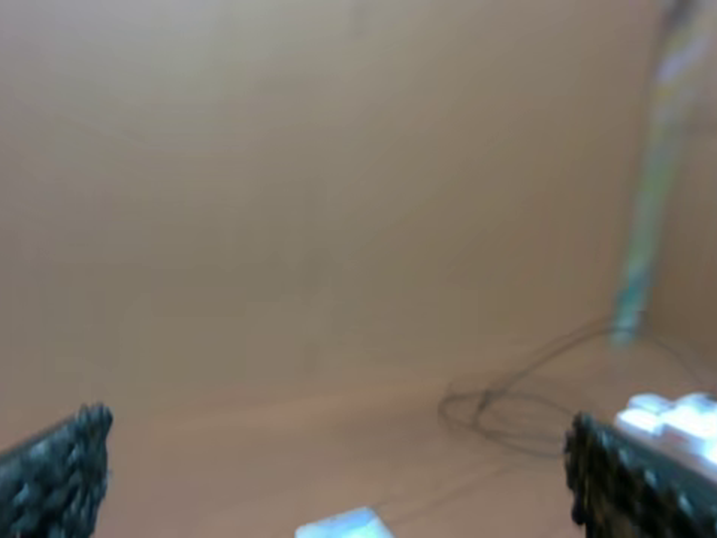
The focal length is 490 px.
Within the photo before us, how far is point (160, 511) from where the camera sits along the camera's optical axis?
0.425 metres

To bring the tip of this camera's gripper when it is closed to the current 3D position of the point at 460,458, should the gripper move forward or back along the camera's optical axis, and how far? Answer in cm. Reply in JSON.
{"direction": "forward", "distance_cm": 44.8}

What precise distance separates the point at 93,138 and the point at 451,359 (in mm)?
620

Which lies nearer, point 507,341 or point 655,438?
point 655,438

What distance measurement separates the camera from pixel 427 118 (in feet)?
2.385

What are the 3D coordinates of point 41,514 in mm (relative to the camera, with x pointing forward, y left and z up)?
(78, 52, -41)

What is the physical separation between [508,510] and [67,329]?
512mm

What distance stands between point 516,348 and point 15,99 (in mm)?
830

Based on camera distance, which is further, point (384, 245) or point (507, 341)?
point (507, 341)

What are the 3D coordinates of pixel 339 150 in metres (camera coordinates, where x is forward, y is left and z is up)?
(0.669, 0.026, 0.163)

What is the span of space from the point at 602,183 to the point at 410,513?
75.4 centimetres

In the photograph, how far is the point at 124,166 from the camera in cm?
54.8

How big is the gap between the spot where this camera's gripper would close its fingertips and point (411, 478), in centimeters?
44.8

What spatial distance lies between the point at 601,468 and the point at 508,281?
814 mm

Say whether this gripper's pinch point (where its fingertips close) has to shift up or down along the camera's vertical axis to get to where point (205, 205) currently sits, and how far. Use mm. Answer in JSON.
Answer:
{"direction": "up", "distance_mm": 113}

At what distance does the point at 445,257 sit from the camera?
792mm

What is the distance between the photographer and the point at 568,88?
85.1 centimetres

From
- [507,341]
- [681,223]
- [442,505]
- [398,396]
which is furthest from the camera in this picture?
[681,223]

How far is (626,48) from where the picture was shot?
2.963ft

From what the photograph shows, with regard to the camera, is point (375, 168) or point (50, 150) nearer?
point (50, 150)

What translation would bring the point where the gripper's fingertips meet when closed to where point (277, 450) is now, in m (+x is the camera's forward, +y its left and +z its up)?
(0.436, 0.086, -0.166)

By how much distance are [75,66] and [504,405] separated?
66.7cm

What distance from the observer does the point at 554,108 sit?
2.771ft

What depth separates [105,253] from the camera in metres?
0.554

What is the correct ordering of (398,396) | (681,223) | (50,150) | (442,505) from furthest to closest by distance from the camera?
(681,223)
(398,396)
(50,150)
(442,505)

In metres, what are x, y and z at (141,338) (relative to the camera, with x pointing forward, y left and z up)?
(0.590, 0.268, -0.086)

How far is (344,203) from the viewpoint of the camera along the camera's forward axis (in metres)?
0.689
